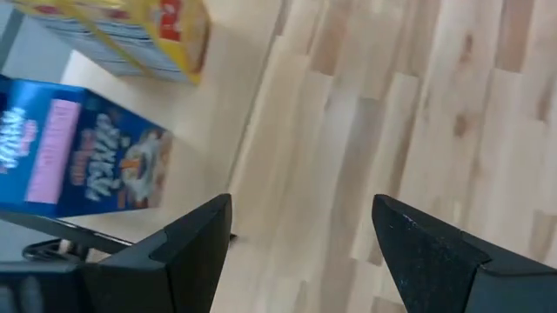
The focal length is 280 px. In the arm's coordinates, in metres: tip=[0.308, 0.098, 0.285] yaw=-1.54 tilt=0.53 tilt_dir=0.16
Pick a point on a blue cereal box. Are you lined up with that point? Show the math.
Blue cereal box: pixel (85, 151)
Spot straight below the gripper: (304, 209)
Offset right in the picture ≈ -0.121 m
Offset up in the picture ≈ 0.032 m
Picture right, in the arm's axes = (cos(yaw), sin(yaw)) = (cos(-1.54), sin(-1.54)) = (0.031, -1.000)
Picture up, in the arm's axes = (-sin(yaw), cos(yaw)) = (1.000, 0.031)
Move = offset right * picture right + offset up * picture up = -0.121 * (0.031, -1.000) + 0.032 * (1.000, 0.031) = (0.028, 0.122) m
New position = tip + move = (0.308, 0.098) + (0.028, 0.122) = (0.336, 0.220) m
Distance to move = sqrt(0.028^2 + 0.122^2) = 0.125 m
Lined up (within 0.02 m)? 0.125 >= 0.02, so no
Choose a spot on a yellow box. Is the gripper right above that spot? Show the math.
Yellow box: pixel (157, 29)
Spot straight below the gripper: (304, 209)
Offset right in the picture ≈ -0.099 m
Offset up in the picture ≈ 0.124 m
Picture right, in the arm's axes = (cos(yaw), sin(yaw)) = (cos(-1.54), sin(-1.54)) = (0.031, -1.000)
Picture up, in the arm's axes = (-sin(yaw), cos(yaw)) = (1.000, 0.031)
Move = offset right * picture right + offset up * picture up = -0.099 * (0.031, -1.000) + 0.124 * (1.000, 0.031) = (0.121, 0.103) m
New position = tip + move = (0.308, 0.098) + (0.121, 0.103) = (0.429, 0.201) m
Distance to move = sqrt(0.121^2 + 0.103^2) = 0.159 m
Lined up (within 0.02 m)? 0.159 >= 0.02, so no
